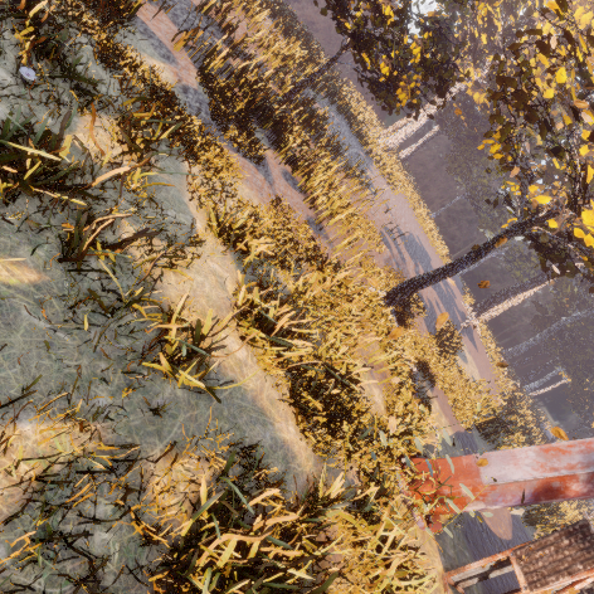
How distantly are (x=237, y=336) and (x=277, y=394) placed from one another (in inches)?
56.1

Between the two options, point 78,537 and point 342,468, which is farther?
point 342,468

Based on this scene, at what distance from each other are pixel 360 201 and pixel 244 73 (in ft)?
31.7

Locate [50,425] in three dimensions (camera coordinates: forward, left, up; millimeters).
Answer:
(4474, 2560, -1372)

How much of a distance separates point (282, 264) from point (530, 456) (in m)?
9.18

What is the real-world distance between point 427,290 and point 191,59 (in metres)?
20.1

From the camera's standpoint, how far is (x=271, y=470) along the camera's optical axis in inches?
269

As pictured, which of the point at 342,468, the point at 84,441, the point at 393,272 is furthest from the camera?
the point at 393,272

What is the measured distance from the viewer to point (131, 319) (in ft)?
21.0

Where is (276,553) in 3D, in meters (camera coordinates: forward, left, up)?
(5.49, 0.27, -3.58)

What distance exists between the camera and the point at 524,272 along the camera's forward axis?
232ft

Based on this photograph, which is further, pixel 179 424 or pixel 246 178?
pixel 246 178

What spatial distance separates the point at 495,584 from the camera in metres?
12.6

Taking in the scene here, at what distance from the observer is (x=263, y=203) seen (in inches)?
519

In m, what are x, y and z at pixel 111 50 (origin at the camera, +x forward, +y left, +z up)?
(10.54, 4.37, 5.87)

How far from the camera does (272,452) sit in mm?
7116

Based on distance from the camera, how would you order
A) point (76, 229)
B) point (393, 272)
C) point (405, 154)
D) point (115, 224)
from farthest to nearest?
point (405, 154)
point (393, 272)
point (115, 224)
point (76, 229)

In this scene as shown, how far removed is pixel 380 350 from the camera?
15.5 m

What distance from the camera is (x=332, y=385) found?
9.16 metres

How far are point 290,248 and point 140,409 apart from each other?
8.82m

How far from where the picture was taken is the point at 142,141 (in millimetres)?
9352

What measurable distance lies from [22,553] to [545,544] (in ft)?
35.4

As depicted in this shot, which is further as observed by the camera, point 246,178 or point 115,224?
point 246,178
